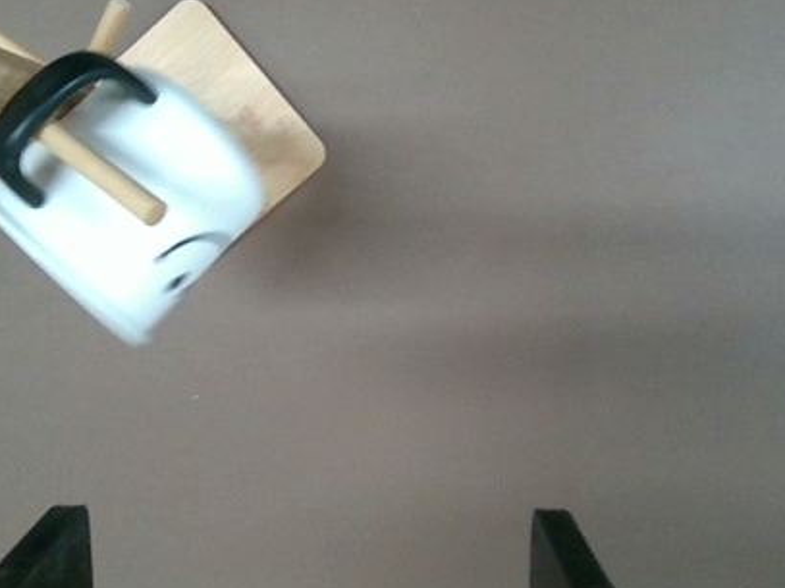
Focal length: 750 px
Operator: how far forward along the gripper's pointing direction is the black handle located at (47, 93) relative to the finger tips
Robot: In the pointing direction, the distance still to close between the jaws and the black handle located at (47, 93) is 10.7 cm.
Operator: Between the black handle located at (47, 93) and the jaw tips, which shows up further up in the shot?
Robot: The black handle located at (47, 93) is further up in the shot.
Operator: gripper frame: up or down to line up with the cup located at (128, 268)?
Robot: To aim directly at the cup located at (128, 268), the end effector must shift, in its own frame, up.
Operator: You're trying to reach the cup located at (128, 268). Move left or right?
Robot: Aligning the TCP with the cup located at (128, 268) requires a shift to the left.
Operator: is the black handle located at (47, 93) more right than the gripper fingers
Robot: No.
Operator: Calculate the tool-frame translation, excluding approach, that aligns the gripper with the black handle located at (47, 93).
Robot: In the end effector's frame, pointing the fingers straight at the black handle located at (47, 93) calls for a shift of 9.9 cm to the left and 11.4 cm up.
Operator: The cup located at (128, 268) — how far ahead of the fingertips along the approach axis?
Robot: Along the tool axis, the cup located at (128, 268) sits beyond the tool tip by 13.3 cm.
